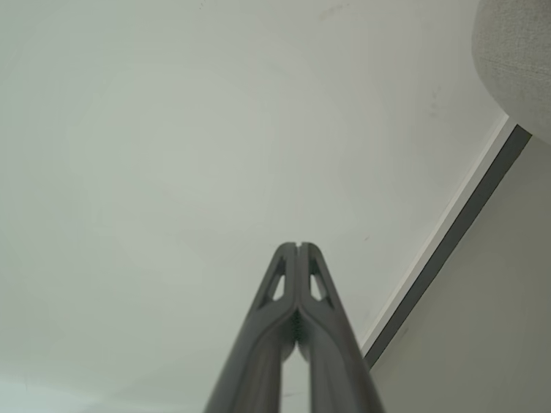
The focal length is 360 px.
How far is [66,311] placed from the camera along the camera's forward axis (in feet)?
2.663

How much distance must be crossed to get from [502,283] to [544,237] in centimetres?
10.9

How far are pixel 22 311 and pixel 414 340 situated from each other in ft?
2.890

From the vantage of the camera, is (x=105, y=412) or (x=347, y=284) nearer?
(x=347, y=284)

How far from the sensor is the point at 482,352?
602mm

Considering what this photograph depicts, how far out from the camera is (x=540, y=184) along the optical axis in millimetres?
592

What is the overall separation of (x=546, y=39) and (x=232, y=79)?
44.2cm

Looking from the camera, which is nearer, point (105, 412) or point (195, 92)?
point (195, 92)

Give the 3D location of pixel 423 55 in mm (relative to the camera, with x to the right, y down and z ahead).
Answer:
(237, -242, 575)

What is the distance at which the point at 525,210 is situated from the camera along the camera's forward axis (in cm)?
60.5

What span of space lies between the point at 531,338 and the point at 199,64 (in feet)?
2.215

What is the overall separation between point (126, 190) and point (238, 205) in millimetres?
202

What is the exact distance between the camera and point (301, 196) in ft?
2.255

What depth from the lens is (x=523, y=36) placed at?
262mm

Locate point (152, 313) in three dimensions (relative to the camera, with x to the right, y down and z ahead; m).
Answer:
(-0.278, 0.242, 0.819)

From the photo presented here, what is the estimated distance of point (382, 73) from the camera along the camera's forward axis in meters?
0.587

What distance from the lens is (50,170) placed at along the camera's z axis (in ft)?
2.146

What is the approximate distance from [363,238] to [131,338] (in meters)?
0.592

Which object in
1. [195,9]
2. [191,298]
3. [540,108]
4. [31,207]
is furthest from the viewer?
[191,298]

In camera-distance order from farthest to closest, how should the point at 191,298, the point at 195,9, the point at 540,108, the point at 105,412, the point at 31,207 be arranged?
the point at 105,412 > the point at 191,298 > the point at 31,207 > the point at 195,9 > the point at 540,108

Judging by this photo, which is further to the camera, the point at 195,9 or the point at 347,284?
the point at 347,284

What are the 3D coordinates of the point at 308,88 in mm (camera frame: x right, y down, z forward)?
(54, -192, 597)

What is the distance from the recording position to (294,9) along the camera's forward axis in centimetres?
54.5
